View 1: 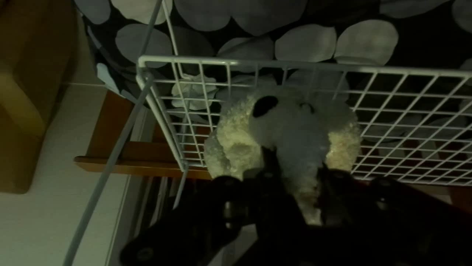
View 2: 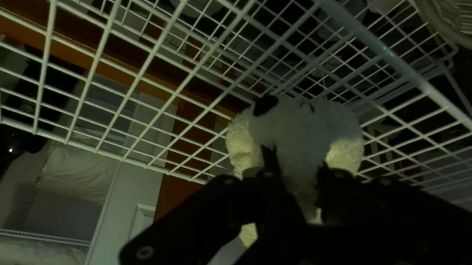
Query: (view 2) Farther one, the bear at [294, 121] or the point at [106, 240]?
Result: the point at [106, 240]
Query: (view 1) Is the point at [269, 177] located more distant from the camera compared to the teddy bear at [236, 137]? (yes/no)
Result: no
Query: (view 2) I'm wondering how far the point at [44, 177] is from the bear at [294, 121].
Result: 162.5 centimetres
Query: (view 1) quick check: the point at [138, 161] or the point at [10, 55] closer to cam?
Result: the point at [138, 161]
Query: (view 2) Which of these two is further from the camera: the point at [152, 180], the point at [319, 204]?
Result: the point at [152, 180]
